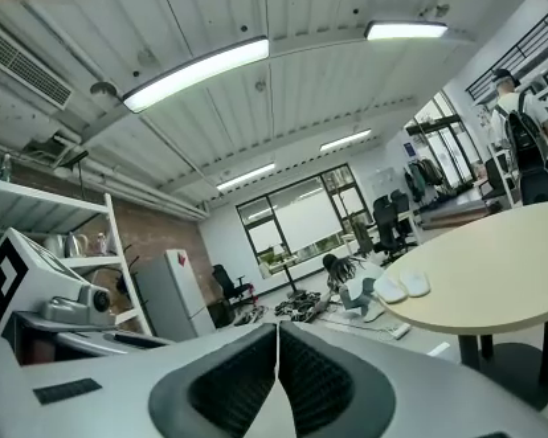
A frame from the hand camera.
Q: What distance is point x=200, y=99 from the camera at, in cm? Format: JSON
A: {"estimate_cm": 199.9}
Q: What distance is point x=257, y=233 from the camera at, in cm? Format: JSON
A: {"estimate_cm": 532.0}
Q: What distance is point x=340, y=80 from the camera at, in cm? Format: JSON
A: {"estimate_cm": 249.3}
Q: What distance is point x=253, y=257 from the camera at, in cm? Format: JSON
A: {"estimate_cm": 516.1}
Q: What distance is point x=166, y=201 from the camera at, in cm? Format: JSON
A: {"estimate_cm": 326.5}
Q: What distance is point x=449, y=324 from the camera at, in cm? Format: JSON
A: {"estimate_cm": 34.0}
